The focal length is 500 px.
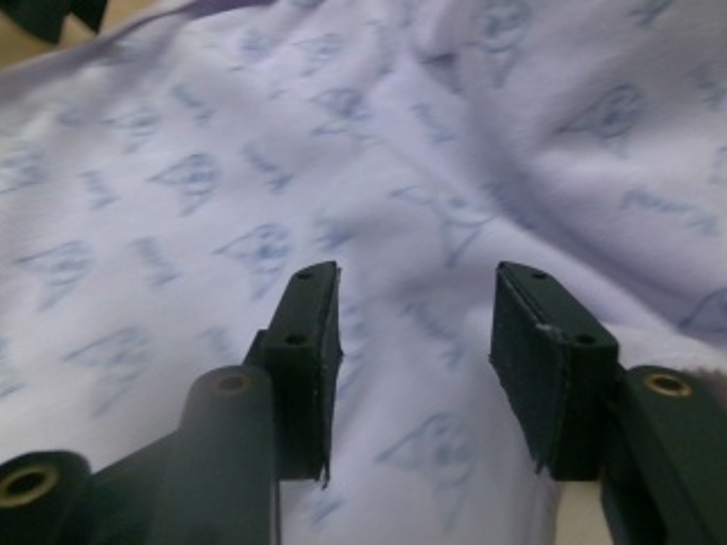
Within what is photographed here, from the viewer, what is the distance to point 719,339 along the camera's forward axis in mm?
146

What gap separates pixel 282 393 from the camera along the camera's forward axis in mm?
75

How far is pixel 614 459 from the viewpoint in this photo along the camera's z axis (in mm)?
71

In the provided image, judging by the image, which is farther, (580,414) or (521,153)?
(521,153)

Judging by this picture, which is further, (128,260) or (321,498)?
(128,260)

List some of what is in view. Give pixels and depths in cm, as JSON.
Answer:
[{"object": "printed cloth", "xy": [235, 180], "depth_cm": 21.6}]

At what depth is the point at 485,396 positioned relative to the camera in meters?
0.152

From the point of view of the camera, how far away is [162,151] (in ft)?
0.764

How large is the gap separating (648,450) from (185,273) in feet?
0.561

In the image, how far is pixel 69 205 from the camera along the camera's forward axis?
222 mm

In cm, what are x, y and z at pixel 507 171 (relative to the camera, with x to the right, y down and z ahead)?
(5.7, -4.0, 19.4)

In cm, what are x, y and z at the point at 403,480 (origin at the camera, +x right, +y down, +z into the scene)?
(1.2, 6.1, 14.4)

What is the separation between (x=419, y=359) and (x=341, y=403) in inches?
1.13

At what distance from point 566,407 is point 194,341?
138 mm

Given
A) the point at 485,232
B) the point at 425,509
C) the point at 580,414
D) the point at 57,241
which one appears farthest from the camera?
the point at 57,241

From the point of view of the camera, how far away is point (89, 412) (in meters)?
0.169

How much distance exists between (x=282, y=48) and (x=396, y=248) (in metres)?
0.146

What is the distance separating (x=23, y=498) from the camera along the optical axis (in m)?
0.053
